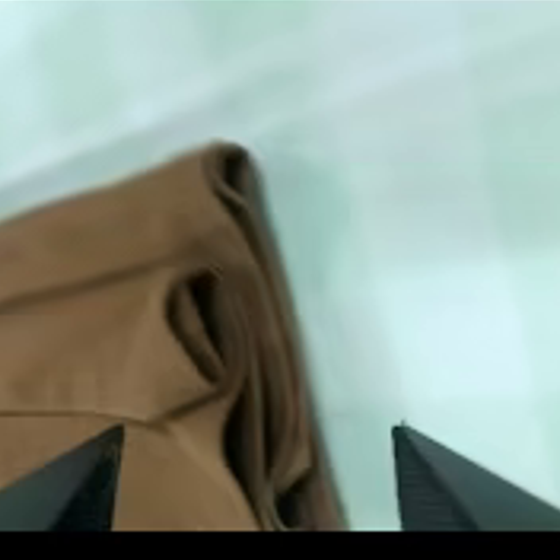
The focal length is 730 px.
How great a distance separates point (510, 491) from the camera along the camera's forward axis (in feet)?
0.494

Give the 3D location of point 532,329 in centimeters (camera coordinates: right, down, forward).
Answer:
(7.0, 1.4, 20.3)

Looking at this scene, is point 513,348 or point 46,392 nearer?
point 513,348

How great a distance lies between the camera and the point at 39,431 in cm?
32.6

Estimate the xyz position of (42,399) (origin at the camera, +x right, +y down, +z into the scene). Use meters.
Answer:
(-0.103, 0.052, 0.313)

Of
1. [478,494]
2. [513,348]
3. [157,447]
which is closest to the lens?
[478,494]

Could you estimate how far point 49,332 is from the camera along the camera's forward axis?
0.304 m

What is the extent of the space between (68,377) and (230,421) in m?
0.078

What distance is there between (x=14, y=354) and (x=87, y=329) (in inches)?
1.89

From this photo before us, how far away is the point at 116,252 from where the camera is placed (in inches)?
10.73

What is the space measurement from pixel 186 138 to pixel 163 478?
0.140 m

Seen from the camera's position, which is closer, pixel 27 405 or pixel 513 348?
pixel 513 348

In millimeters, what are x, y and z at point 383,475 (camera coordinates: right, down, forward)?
(35, 67, 248)

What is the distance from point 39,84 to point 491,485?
0.218m

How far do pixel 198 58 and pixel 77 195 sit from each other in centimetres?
7.8

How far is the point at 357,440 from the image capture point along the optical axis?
24.9 centimetres

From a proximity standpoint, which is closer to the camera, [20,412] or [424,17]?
[424,17]

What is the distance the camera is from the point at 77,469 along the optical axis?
15.8 cm

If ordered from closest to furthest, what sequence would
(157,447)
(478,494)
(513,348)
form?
(478,494) → (513,348) → (157,447)

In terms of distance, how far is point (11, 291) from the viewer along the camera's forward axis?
309 mm

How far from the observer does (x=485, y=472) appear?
0.528 feet

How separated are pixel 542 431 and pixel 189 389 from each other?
0.123m

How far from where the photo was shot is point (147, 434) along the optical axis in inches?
11.34
